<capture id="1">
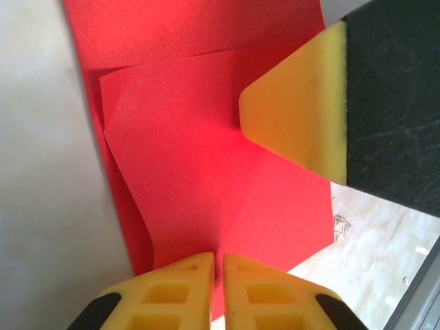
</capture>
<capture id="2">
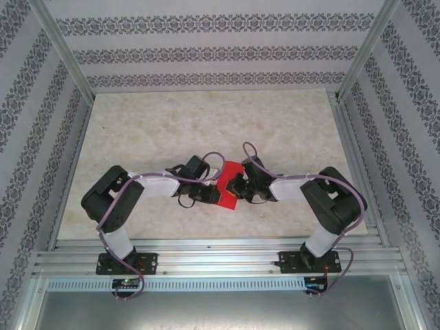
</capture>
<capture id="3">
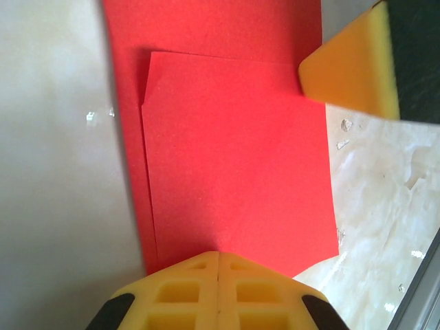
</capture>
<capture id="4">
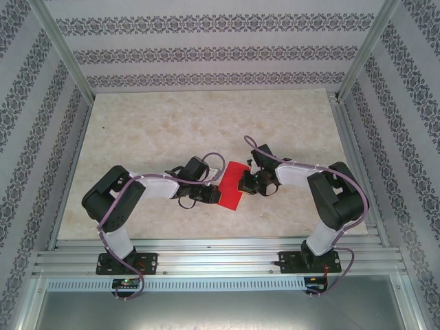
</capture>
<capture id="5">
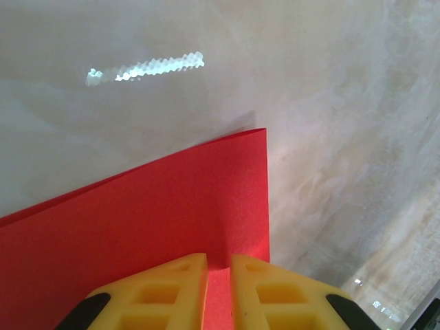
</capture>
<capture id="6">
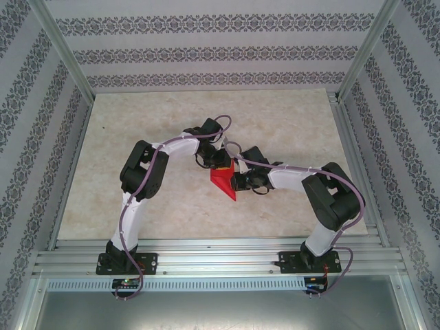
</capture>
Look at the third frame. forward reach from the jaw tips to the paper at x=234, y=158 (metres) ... 0.019
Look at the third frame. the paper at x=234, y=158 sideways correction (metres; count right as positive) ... +0.006
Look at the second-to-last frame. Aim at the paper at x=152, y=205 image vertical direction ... up
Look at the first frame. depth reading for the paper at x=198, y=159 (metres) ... 0.088
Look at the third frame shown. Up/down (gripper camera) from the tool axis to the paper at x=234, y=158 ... up
